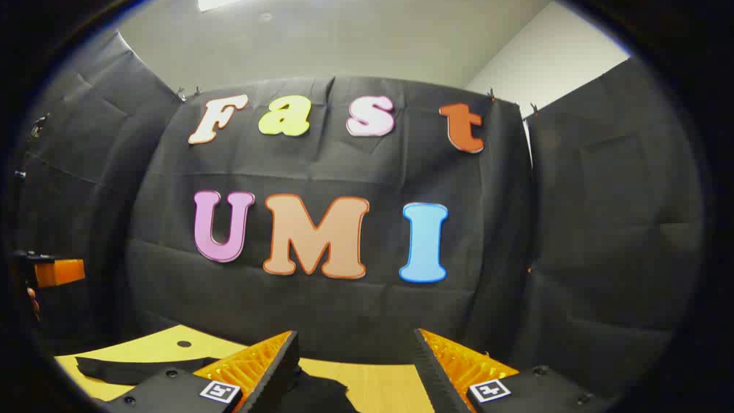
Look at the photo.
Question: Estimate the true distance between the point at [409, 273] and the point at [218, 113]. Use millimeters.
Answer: 1147 mm

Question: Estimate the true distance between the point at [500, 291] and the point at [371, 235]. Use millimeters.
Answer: 522 mm

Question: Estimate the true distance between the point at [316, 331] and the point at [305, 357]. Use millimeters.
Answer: 126 mm

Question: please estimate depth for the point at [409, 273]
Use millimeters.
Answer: 734 mm

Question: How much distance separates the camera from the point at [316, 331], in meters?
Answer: 0.674 m

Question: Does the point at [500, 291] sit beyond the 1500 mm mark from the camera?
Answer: No

